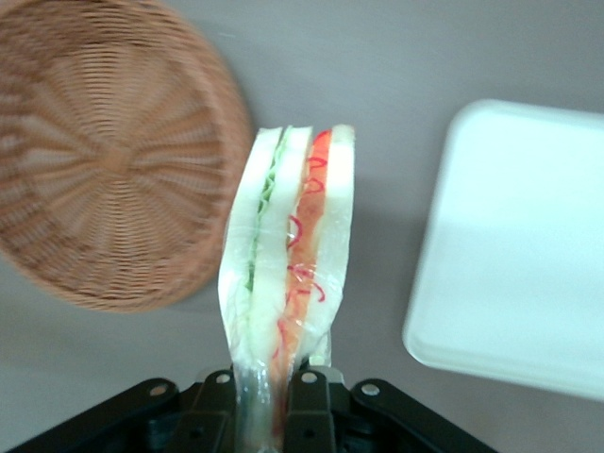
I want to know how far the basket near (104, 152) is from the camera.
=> 37.0 cm
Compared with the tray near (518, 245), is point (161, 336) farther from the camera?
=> Yes
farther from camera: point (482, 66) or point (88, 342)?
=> Point (88, 342)
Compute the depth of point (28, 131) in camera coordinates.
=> 37.4 cm
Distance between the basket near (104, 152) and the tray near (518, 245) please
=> 42.3 cm
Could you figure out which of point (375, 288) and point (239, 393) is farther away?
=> Point (375, 288)
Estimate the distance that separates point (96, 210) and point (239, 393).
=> 34.7 cm
